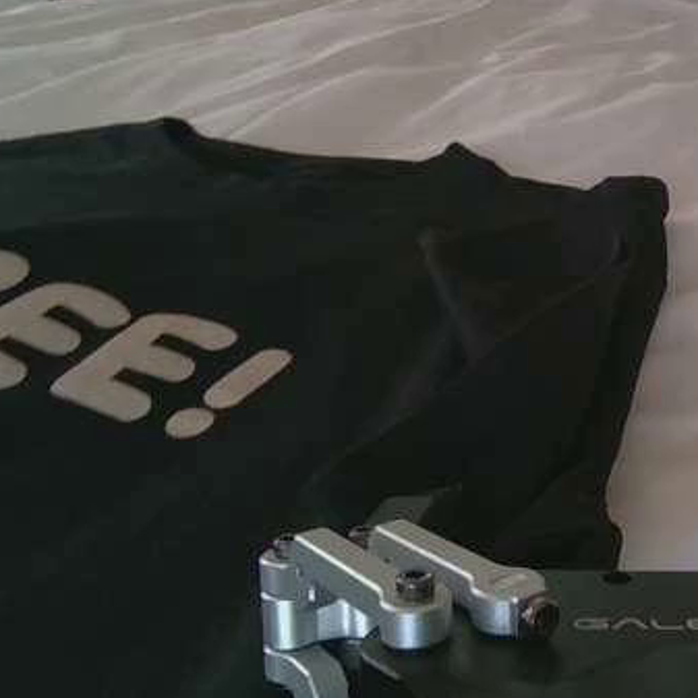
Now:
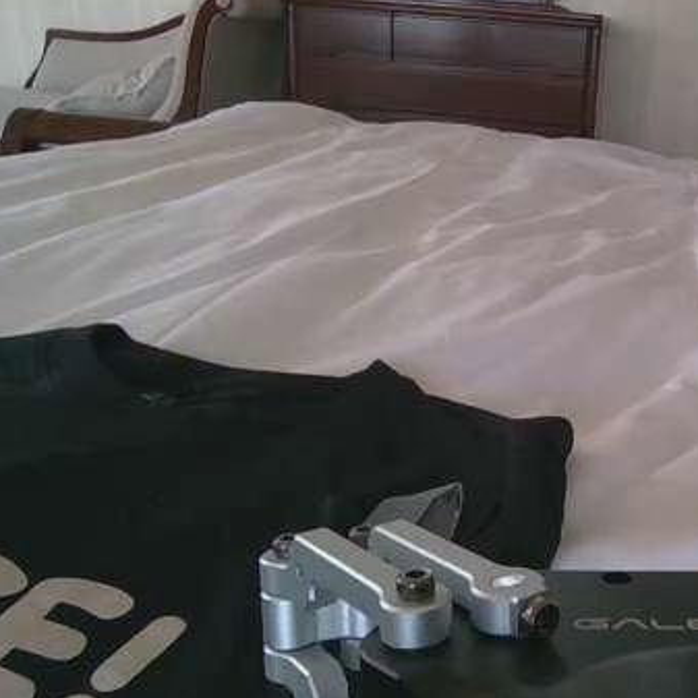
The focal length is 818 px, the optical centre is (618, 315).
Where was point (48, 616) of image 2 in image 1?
[154, 343]
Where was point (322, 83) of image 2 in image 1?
out of view
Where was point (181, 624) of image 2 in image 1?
[286, 356]
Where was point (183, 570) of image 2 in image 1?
[281, 312]
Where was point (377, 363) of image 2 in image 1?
[454, 146]
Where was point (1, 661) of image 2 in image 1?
[115, 377]
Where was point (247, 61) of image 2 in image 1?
out of view
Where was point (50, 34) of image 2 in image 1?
out of view
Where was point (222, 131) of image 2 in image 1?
out of view
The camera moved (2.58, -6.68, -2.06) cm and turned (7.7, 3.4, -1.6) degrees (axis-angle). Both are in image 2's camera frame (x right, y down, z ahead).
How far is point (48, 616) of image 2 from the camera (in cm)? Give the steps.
Match in image 1: (154, 343)
Lens distortion: small
Without the rotation = (154, 343) rotated by (-7.7, -3.4, 1.6) degrees = (79, 443)
Disparity in y = 443 - 616 = -173 px
Pixels from centre = 443 - 315 = 128 px
Depth = (focal length * move down - pixels from centre * move ahead) / disparity = (818 * (-6.68) - 128 * (-2.06)) / (-173) = (-5464.24 - (-263.68)) / (-173) = -5200.56 / (-173) = 30.1 cm
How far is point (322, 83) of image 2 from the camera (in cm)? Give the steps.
Match in image 1: out of view, so can't triangulate
Depth ≈ 300.2 cm
